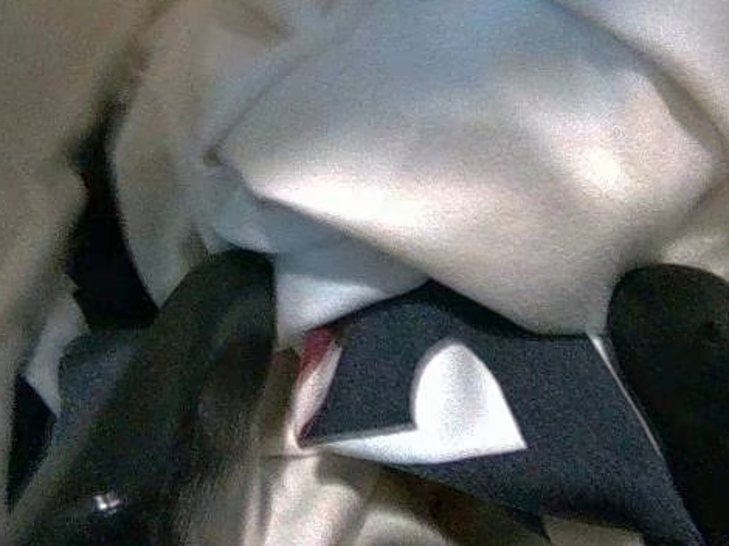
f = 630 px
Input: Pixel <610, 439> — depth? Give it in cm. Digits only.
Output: 8.7
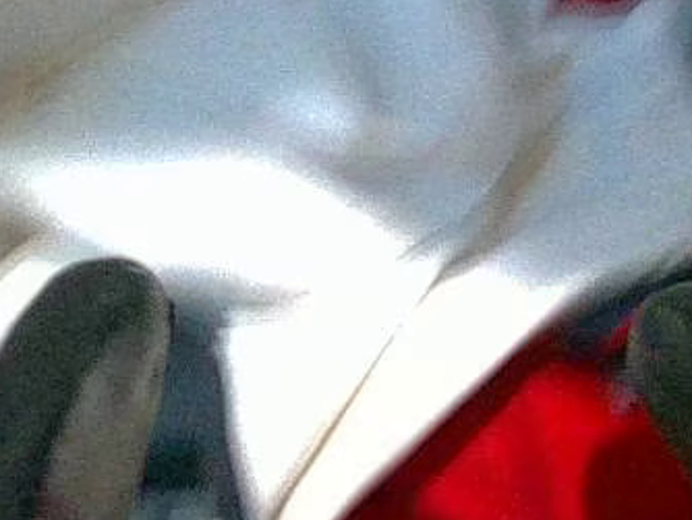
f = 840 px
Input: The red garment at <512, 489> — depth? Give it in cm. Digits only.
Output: 13.8
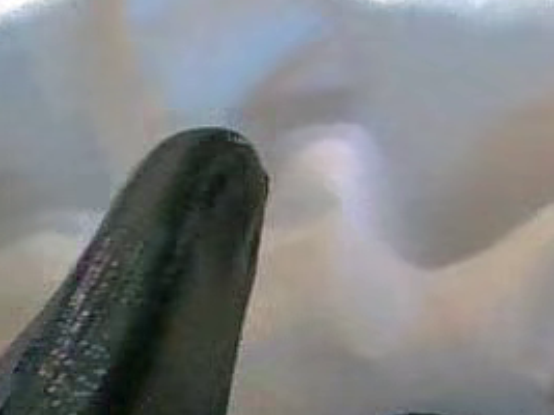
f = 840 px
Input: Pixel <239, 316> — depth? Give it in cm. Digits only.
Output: 9.5
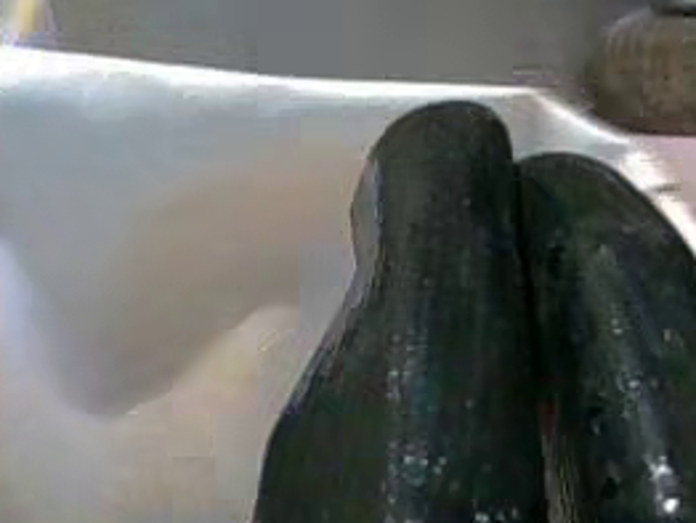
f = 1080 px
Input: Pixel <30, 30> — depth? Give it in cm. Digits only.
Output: 65.2
